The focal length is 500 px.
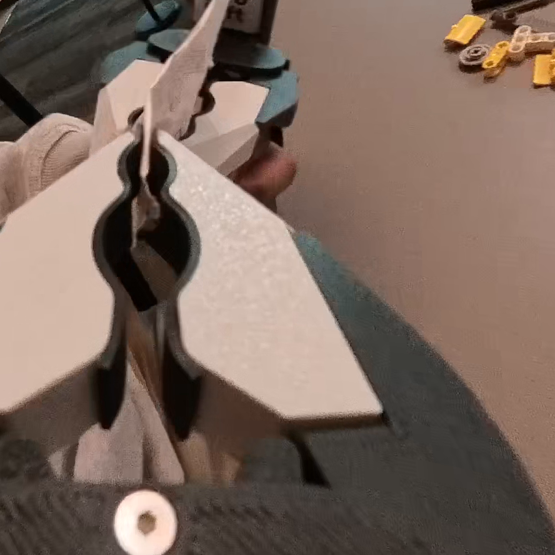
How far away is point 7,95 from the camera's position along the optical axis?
0.567 metres

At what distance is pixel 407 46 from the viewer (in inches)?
14.90

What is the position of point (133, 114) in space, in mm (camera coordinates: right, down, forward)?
(-54, -62, 178)

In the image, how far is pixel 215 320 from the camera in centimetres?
7.9

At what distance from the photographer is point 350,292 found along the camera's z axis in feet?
0.292

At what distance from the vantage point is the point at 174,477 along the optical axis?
0.907ft

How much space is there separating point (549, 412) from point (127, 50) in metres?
0.241

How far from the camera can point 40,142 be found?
0.330 meters

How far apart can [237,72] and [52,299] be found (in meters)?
0.190

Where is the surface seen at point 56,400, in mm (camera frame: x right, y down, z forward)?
(-29, 16, 66)

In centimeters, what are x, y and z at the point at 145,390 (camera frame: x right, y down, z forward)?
(-8.3, 6.6, 31.3)

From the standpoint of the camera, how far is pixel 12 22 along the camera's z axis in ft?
10.145

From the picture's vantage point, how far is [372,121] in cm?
35.6

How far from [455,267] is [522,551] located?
9.22 inches

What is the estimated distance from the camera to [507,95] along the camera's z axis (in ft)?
1.073
